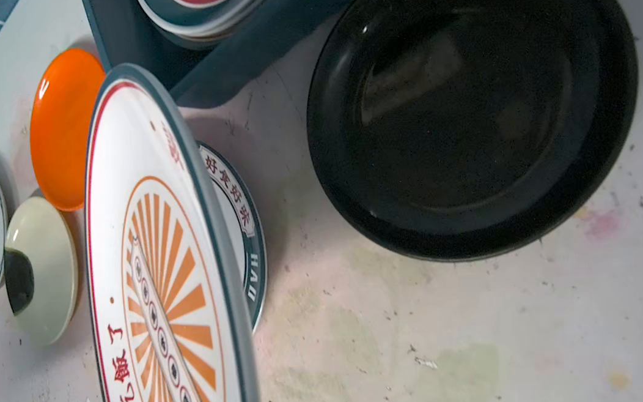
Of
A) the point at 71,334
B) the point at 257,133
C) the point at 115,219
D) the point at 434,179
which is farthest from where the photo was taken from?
the point at 71,334

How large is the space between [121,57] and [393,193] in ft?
0.671

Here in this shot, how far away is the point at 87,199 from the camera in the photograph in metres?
0.204

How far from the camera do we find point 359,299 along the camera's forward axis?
0.265 m

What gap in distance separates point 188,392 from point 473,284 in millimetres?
159

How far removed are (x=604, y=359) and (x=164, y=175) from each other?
8.32 inches

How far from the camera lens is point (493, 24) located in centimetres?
22.1

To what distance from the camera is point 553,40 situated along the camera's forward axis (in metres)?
0.210

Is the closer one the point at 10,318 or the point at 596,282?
the point at 596,282

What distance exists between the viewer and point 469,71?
0.229 metres

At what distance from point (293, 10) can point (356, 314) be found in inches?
6.77

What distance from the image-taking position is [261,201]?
296 mm

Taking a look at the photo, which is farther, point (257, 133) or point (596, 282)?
point (257, 133)

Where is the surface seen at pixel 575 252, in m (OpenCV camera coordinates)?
(0.116, 0.022, 0.218)

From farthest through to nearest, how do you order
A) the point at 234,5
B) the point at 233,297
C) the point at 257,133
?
1. the point at 257,133
2. the point at 234,5
3. the point at 233,297

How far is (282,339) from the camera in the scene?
290 millimetres

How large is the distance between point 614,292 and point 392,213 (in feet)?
0.332

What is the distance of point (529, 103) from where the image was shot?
217 millimetres

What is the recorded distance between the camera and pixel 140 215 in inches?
6.79

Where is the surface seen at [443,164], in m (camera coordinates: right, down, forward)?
(0.062, -0.018, 0.235)

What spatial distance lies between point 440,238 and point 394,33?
0.108 metres

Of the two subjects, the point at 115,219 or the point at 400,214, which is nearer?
the point at 115,219

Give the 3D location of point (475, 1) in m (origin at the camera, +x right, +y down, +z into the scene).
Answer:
(0.074, -0.093, 0.222)
